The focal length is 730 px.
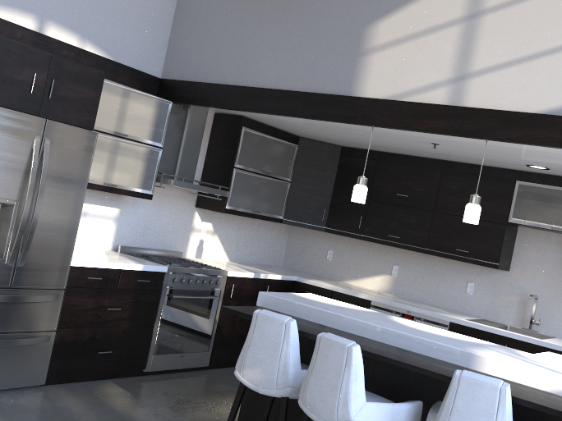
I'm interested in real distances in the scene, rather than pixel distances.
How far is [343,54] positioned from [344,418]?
2.78 m

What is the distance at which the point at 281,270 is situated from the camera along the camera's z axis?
7.61 m

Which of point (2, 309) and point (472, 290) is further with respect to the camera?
point (472, 290)

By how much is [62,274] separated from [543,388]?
3.17 metres

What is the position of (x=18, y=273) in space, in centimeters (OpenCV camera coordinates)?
(-165, 40, 474)

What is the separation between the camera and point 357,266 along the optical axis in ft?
25.0

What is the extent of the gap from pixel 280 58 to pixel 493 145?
1.74 meters

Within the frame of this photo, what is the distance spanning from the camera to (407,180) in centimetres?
703

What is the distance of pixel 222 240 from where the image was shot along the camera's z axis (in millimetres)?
7315

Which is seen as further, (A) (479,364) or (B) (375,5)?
(B) (375,5)

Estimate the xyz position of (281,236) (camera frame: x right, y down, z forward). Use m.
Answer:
(0.01, 0.29, 8.10)

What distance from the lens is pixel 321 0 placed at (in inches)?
213

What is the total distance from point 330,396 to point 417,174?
383cm

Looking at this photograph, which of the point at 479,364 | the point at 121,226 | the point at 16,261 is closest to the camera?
the point at 479,364

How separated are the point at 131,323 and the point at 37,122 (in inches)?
68.7

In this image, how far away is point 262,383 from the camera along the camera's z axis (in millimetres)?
3956

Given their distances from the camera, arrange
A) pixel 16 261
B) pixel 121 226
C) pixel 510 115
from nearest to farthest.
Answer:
pixel 510 115 < pixel 16 261 < pixel 121 226

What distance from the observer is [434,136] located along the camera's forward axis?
18.0 feet

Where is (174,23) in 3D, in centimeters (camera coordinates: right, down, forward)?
(-90, -160, 630)

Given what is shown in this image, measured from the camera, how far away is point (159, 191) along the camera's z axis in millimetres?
6541

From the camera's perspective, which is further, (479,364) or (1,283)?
(1,283)

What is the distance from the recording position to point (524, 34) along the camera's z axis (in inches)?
176

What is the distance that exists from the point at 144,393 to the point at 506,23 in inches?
141
